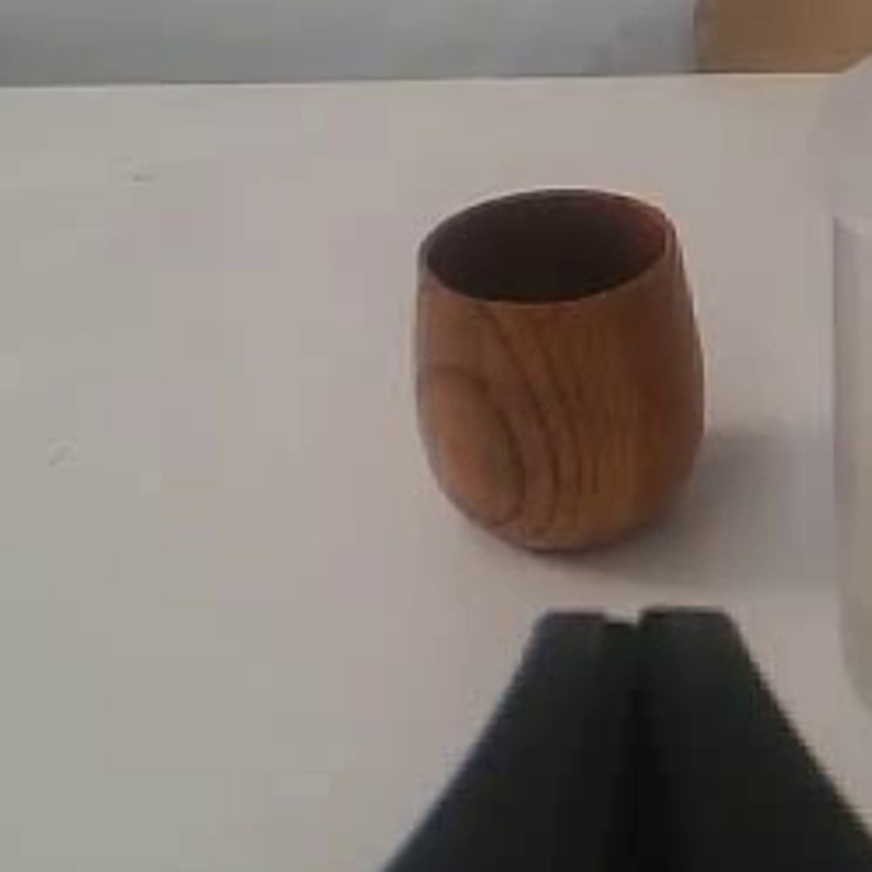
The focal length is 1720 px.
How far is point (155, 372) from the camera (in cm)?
53.1
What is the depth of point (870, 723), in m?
0.389
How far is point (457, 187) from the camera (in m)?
0.634
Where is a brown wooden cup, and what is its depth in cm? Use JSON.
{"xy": [562, 362], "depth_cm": 40.4}
